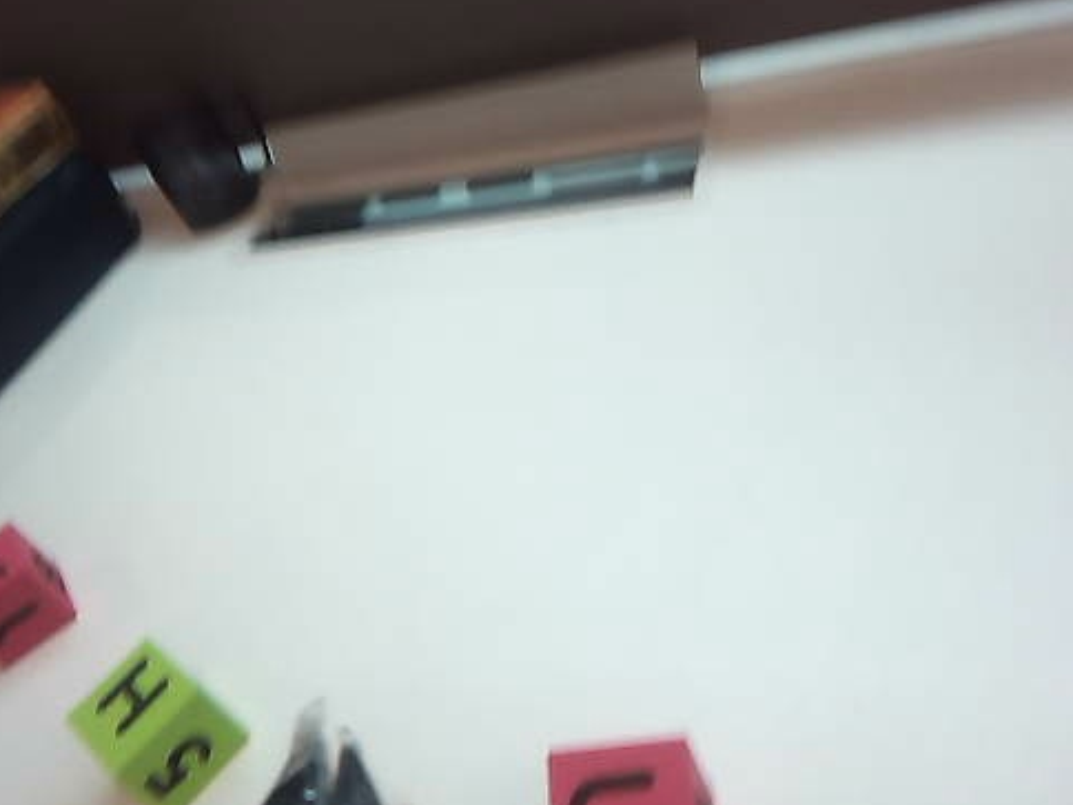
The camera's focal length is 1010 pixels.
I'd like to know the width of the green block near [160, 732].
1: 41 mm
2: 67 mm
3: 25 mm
2: 67 mm
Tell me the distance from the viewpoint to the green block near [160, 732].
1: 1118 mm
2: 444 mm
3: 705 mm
2: 444 mm
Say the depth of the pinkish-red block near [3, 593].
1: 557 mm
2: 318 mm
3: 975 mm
1: 557 mm
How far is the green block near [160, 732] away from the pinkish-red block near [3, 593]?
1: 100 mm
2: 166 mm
2: 166 mm
